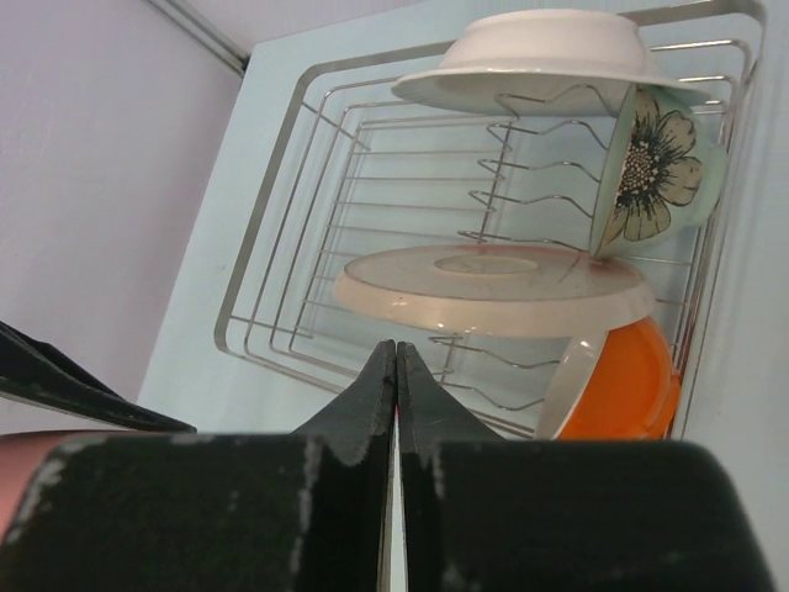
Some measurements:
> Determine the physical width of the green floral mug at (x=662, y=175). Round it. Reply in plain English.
In reality, the green floral mug at (x=662, y=175) is 3 in wide.
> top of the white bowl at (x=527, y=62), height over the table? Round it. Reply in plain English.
The top of the white bowl at (x=527, y=62) is 8 in above the table.
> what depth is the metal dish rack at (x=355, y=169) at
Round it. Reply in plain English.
The range from the camera to the metal dish rack at (x=355, y=169) is 23 in.
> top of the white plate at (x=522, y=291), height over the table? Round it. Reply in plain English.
The top of the white plate at (x=522, y=291) is 8 in above the table.
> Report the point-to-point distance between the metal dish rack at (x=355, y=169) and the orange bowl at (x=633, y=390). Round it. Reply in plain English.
Straight-line distance, the metal dish rack at (x=355, y=169) to the orange bowl at (x=633, y=390): 17 in.
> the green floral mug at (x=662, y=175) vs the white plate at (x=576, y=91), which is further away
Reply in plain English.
Of the green floral mug at (x=662, y=175) and the white plate at (x=576, y=91), the one farther from the camera is the white plate.
